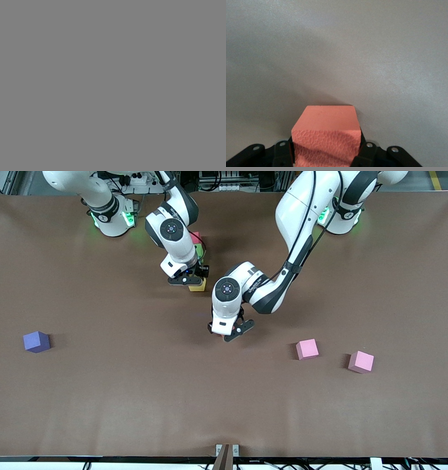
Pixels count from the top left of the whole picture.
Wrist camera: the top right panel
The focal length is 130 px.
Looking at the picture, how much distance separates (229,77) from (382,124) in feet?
0.661

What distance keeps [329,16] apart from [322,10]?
0.010 meters

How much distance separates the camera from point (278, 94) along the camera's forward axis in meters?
0.167

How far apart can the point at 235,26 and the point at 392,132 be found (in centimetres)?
23.0

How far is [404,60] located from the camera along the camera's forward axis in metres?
0.158

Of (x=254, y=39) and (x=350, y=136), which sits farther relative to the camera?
(x=254, y=39)

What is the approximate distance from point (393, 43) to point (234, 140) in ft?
0.779

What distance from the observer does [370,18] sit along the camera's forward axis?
0.151 m

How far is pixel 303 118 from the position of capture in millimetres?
132

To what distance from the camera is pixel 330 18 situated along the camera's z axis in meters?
0.151

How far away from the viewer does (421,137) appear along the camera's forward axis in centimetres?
17.6

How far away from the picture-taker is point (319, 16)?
15.1cm

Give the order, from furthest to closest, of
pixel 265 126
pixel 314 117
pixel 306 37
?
pixel 265 126
pixel 306 37
pixel 314 117

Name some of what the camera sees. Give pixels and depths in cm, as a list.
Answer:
- orange cube (326, 134): 11.2 cm

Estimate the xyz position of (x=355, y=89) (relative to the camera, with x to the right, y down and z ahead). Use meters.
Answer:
(0.021, 0.006, 0.165)

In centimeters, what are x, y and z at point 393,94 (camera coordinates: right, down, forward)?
(6.9, 1.2, 16.6)

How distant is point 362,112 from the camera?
0.558 ft

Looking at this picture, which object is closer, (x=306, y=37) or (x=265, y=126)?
(x=306, y=37)
